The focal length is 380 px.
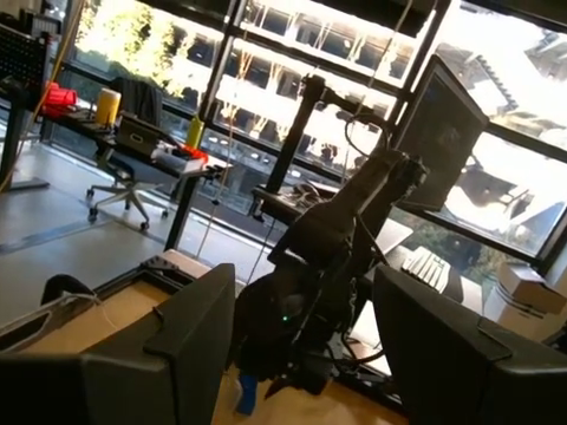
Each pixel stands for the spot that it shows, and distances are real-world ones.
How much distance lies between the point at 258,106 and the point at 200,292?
139.50 inches

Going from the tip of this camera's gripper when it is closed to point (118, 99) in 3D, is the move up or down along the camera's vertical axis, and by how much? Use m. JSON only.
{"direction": "up", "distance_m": 0.700}

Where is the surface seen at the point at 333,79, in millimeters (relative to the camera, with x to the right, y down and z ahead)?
(429, -1146, 3315)

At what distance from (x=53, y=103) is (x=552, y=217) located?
146.87 inches

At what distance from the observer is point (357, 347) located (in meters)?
0.835

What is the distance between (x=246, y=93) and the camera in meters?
3.482

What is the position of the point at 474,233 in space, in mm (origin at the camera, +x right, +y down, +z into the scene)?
(1610, 175, 3273)

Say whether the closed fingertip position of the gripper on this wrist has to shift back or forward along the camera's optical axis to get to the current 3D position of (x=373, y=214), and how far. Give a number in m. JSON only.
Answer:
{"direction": "forward", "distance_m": 0.502}

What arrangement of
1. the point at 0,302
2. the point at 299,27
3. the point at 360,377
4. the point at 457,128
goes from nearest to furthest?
1. the point at 360,377
2. the point at 457,128
3. the point at 0,302
4. the point at 299,27

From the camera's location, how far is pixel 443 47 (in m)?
3.087

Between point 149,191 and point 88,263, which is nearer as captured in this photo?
point 88,263

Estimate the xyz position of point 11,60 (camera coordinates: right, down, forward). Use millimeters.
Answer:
(-1493, -832, 2028)

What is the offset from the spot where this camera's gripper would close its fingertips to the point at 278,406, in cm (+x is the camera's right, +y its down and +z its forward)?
(-1.5, 28.0, 47.4)

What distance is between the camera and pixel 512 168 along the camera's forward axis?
316.2 cm

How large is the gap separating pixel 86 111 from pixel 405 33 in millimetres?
2472

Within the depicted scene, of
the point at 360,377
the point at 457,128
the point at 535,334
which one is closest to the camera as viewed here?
the point at 360,377

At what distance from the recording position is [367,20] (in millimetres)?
3126

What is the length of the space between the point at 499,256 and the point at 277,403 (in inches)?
128.46

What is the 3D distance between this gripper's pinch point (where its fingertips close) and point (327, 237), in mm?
383

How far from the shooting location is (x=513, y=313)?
293.4cm

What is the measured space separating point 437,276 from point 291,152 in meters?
0.624

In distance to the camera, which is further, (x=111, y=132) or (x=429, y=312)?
(x=111, y=132)

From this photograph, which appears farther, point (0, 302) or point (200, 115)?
point (200, 115)

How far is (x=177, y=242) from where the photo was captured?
8.217 ft

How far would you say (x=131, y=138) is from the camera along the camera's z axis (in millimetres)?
2008

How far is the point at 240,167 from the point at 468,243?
6.963 ft

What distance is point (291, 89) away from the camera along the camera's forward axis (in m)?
3.399
